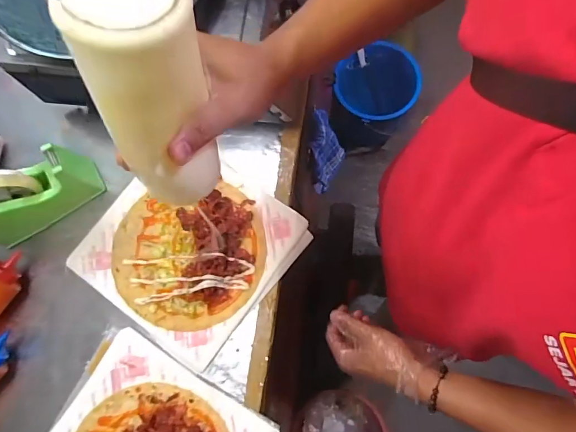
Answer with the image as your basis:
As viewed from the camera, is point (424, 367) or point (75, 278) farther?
point (75, 278)

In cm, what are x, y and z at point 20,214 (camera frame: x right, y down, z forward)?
(-35.5, -0.1, 54.3)

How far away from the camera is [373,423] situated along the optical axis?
1.209m

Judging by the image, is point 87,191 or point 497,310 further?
point 87,191

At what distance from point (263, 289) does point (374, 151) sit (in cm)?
116.2

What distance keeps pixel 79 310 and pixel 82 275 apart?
0.160 ft

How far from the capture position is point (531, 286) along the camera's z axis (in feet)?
0.755

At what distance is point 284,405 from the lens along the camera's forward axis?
3.966 ft

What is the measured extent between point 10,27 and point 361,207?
121.0cm

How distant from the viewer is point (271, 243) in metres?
0.545

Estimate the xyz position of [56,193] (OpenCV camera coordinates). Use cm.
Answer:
(-30.9, -2.9, 54.4)

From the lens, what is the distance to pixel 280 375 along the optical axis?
1.268 m

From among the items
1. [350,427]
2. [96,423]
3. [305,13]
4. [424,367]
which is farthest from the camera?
[350,427]

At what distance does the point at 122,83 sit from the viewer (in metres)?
0.216

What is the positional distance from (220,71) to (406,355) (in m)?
0.377

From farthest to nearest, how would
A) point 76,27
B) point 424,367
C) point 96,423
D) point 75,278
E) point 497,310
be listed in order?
point 75,278 → point 96,423 → point 424,367 → point 497,310 → point 76,27

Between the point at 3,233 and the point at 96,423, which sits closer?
the point at 96,423

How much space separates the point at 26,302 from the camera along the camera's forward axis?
565 mm

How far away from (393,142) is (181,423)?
1.342 meters

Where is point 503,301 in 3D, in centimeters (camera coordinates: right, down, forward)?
(15.5, 6.2, 26.2)

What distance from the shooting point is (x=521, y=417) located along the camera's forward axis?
1.308 ft

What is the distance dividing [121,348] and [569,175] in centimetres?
53.2

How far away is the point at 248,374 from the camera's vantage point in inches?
19.90
